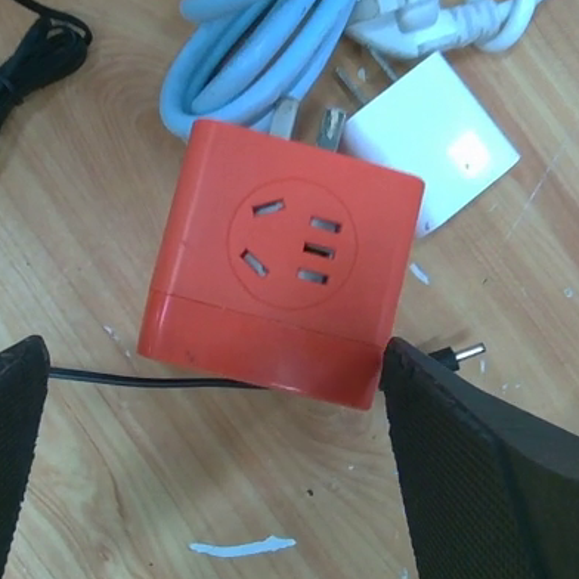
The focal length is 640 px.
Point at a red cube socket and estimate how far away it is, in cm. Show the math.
Location: (290, 220)
Endpoints: (252, 382), (311, 146)
Size in the image = √((311 − 252)² + (382 − 146)²) = 243 px
Actual size ≈ 5.7 cm
Distance = focal length × actual size ÷ size in the image = 640 × 5.7 ÷ 243 = 15.0 cm
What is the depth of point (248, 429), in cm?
20.6
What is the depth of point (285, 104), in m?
0.176
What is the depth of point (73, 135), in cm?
20.5
